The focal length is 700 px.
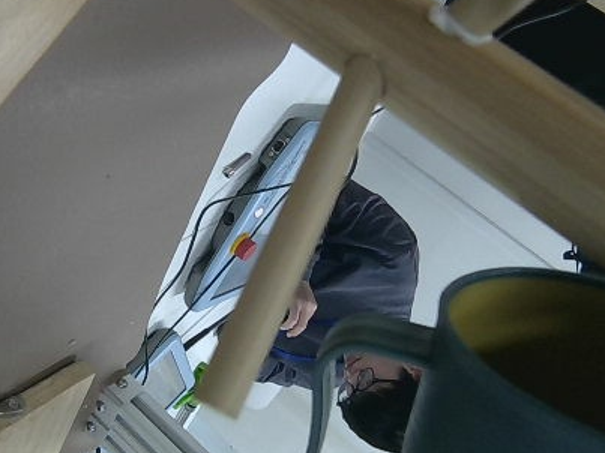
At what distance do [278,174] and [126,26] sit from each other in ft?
1.81

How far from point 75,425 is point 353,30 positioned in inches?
19.12

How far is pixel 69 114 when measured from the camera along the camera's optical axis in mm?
294

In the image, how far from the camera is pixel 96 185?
0.35m

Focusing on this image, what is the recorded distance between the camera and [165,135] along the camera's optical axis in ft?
1.24

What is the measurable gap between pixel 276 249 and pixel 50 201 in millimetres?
221

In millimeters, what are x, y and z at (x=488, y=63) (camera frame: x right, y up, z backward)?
(37, 33, -147)

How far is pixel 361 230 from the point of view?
1.51 metres

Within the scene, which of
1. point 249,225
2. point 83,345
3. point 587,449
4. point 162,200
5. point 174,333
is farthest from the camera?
point 174,333

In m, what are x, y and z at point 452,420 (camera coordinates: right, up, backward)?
(0.029, -0.038, -0.138)

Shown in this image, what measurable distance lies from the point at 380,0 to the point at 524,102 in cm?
3.7

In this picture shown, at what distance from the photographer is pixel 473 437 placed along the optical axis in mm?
134

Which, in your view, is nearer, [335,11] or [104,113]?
[335,11]

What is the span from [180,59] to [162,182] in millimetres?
95

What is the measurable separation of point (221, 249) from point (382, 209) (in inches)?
29.71

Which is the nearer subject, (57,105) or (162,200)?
(57,105)

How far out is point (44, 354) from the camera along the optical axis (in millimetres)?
432

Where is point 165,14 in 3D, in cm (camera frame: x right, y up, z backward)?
(-5.9, 9.2, -30.5)

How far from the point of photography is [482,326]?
159 millimetres

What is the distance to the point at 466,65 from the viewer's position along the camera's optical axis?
5.78 inches

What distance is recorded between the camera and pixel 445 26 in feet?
0.49

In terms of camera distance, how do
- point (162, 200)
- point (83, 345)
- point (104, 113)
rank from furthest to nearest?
1. point (83, 345)
2. point (162, 200)
3. point (104, 113)

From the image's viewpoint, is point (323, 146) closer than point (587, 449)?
No
